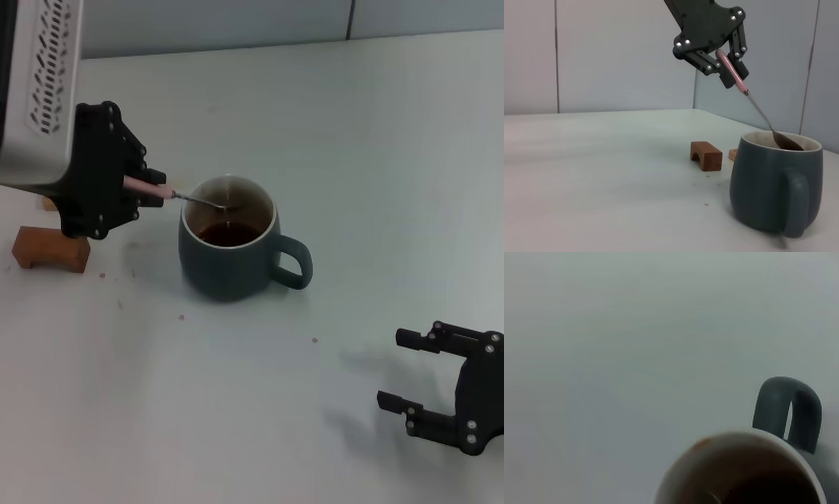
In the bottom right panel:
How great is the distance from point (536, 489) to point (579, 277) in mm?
163

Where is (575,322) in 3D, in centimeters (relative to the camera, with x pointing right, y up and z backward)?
(-7.1, 4.2, -45.5)

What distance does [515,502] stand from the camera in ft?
1.374

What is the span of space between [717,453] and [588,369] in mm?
171

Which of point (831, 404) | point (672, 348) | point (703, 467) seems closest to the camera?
point (703, 467)

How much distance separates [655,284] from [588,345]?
65 mm

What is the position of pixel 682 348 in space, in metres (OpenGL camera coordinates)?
(0.007, 0.019, -0.407)

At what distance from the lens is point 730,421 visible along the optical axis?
0.375 metres

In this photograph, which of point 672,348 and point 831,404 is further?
point 672,348

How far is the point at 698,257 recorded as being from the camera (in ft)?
1.408

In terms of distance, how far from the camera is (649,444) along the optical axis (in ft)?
1.286

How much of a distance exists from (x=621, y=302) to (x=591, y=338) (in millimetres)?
33

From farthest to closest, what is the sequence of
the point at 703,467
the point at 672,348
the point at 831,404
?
the point at 672,348 → the point at 831,404 → the point at 703,467

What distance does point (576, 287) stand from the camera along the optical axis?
467 mm

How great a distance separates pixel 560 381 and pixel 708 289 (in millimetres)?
124

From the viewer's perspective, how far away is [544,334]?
46.4cm

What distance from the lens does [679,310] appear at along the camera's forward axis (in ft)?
1.374

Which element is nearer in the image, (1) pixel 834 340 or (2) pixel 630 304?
(1) pixel 834 340

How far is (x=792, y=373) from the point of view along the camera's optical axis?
369mm

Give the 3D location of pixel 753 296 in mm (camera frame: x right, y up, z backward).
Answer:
(52, 52, -399)

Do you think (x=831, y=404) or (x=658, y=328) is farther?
(x=658, y=328)

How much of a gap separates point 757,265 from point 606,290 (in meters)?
0.114

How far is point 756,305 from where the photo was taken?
396 millimetres
